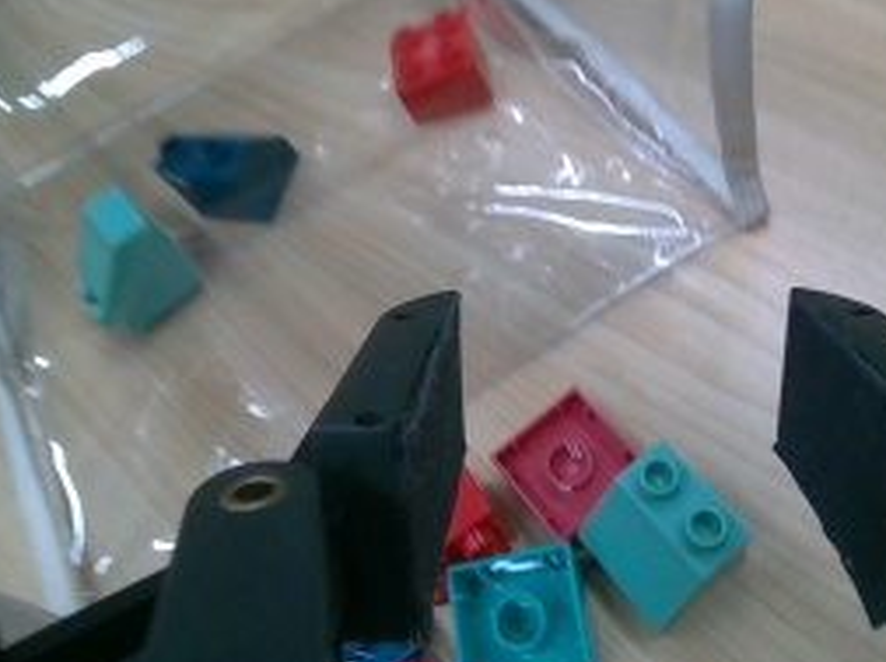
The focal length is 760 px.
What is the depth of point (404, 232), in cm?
26.8
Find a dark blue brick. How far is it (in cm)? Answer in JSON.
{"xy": [229, 169], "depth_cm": 26.5}
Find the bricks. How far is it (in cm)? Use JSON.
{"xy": [565, 464], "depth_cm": 21.3}
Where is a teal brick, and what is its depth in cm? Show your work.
Pixel: (127, 264)
Opposite edges: (80, 226), (167, 312)
Size in pixels = √((167 - 80)² + (312 - 226)²) = 122 px
Actual size ≈ 3.9 cm
Distance = focal length · actual size / size in pixels = 760 · 3.9 / 122 = 24.3 cm
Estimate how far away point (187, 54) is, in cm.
33.5
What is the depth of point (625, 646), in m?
0.196
